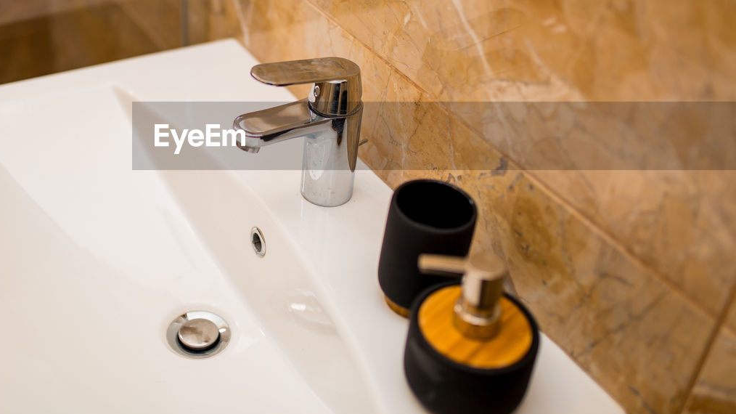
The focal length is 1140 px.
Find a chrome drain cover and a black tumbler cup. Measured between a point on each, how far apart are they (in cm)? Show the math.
Chrome drain cover: pixel (198, 335), depth ≈ 105.3 cm
Black tumbler cup: pixel (422, 234), depth ≈ 87.7 cm
Difference in the image plane ≈ 21.3 cm
Depth difference = 105.3 - 87.7 = 17.6 cm
Distance = √(difference in the image plane² + depth difference²) = √(21.3² + 17.6²) = 27.6 cm
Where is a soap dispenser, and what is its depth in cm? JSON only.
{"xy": [469, 342], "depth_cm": 83.0}
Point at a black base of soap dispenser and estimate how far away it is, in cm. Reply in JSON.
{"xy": [463, 379], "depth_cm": 81.8}
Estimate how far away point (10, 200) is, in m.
1.129
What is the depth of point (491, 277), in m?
0.811
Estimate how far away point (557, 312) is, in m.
0.918
